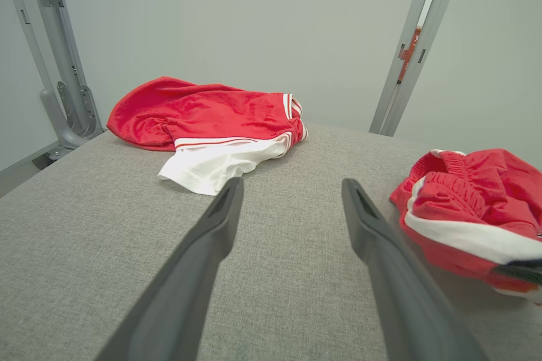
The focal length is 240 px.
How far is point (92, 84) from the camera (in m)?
0.826
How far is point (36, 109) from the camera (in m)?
0.704
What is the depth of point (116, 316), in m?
0.166
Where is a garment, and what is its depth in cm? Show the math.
Location: (228, 127)
Edge pixels: (107, 125), (288, 149)
Apparent size = sqrt((288 - 107)^2 + (149 - 125)^2) = 183 px
Actual size ≈ 24.7 cm
Depth = focal length * actual size / apparent size = 240 * 24.7 / 183 = 32.4 cm
